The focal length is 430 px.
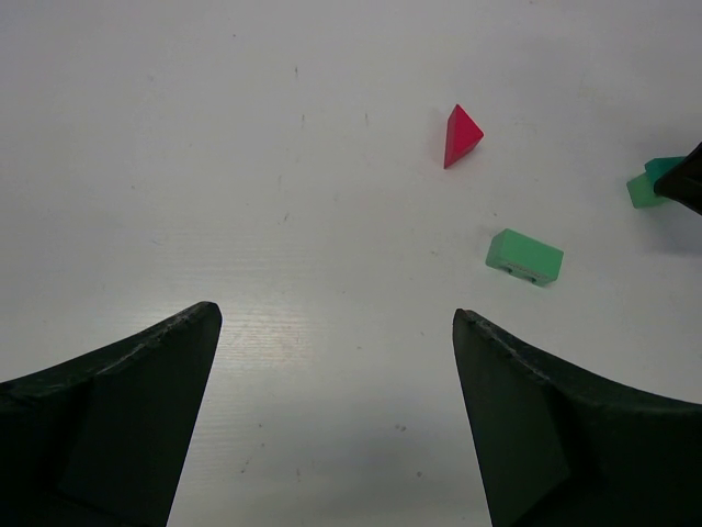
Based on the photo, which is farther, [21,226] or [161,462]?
[21,226]

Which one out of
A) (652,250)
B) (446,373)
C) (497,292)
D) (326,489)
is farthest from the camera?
(652,250)

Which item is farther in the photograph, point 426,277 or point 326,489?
point 426,277

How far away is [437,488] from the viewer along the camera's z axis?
35.9 centimetres

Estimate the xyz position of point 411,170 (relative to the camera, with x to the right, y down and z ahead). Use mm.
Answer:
(60, -96, 426)

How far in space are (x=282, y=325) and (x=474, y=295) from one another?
17.9 cm

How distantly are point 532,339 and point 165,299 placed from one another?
0.332 m

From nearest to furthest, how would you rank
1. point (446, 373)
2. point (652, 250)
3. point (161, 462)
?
point (161, 462)
point (446, 373)
point (652, 250)

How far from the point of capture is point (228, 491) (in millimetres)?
338

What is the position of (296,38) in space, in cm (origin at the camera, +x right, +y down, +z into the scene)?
(-5.7, -23.8, 44.6)

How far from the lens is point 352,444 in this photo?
359 mm

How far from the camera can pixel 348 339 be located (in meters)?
0.379

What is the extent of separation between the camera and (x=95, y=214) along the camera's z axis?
376mm

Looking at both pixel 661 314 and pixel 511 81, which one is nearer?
pixel 661 314

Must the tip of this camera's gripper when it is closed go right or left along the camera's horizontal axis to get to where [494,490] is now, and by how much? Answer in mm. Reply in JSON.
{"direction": "right", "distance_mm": 42}

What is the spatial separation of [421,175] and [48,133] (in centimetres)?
34.9

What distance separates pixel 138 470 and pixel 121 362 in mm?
26

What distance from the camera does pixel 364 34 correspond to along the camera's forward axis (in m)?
0.458

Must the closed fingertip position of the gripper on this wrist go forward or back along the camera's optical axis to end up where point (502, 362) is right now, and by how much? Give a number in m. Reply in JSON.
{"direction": "back", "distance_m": 0.050}

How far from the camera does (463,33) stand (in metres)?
0.475

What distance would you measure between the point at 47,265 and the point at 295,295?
0.211 meters

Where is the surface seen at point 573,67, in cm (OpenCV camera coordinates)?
(25.2, -22.7, 48.4)

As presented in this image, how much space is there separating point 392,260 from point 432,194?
0.080m

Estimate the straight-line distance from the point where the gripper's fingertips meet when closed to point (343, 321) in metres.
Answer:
0.235

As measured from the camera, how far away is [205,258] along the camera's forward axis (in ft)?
1.245

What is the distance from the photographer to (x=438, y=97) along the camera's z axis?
451 mm

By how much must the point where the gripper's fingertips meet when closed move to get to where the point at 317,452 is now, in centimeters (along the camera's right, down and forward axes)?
(-2.1, 13.6, 20.4)
